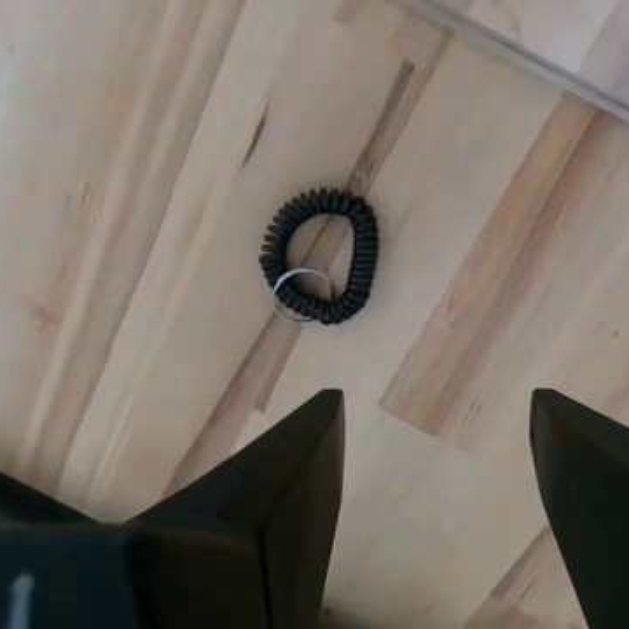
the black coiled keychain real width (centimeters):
4
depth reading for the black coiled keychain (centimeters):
21
